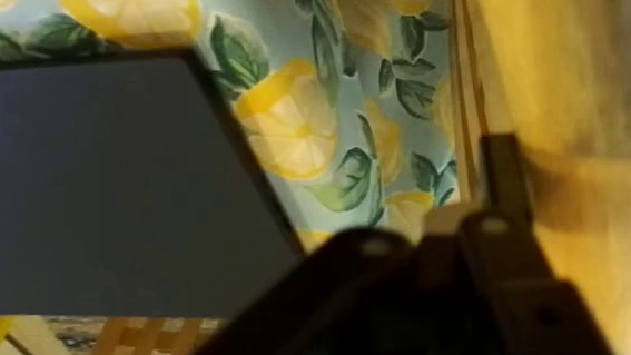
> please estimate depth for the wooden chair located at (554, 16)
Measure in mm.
133mm
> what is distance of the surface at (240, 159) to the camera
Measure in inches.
18.2in
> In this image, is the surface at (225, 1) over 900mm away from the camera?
No
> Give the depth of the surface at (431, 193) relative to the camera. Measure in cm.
63.8cm
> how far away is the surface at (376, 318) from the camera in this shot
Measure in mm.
115mm
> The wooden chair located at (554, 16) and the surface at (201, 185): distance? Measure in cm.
37.2cm
